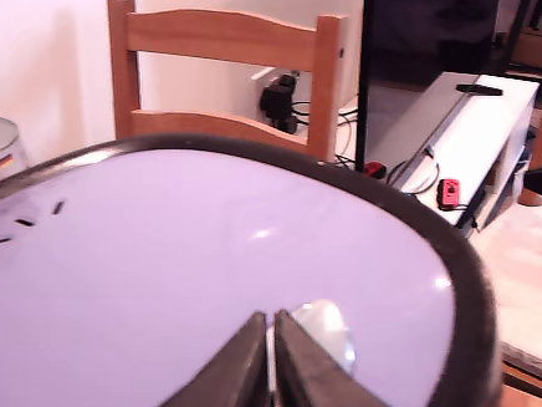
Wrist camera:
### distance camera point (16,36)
Around 68.8 cm

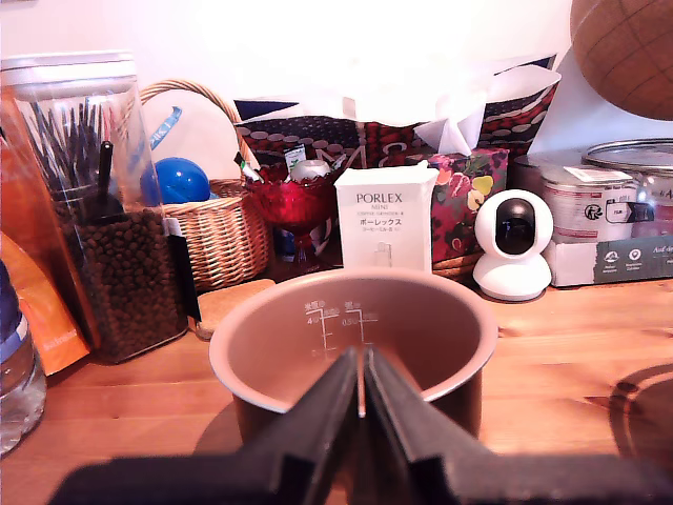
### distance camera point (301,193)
Around 50.1 cm

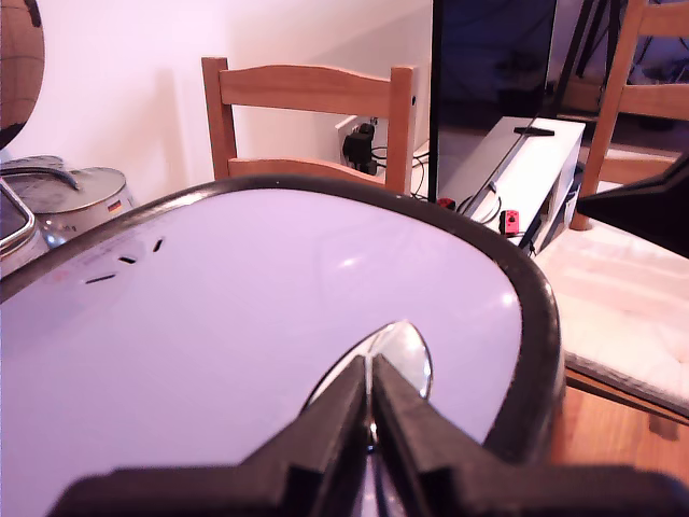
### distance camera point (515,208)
Around 117.0 cm

